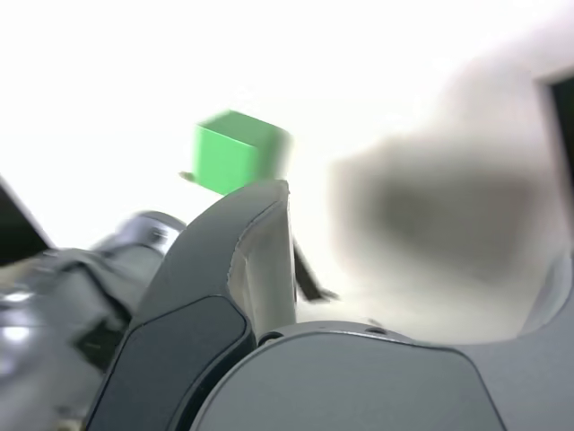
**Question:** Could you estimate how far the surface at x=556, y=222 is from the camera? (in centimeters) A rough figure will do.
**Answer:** 20 cm

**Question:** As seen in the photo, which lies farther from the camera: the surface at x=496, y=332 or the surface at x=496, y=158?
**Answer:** the surface at x=496, y=332

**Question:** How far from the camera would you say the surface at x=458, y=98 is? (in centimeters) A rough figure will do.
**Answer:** 19 cm

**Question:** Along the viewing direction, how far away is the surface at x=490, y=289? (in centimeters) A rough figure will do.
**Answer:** 23 cm

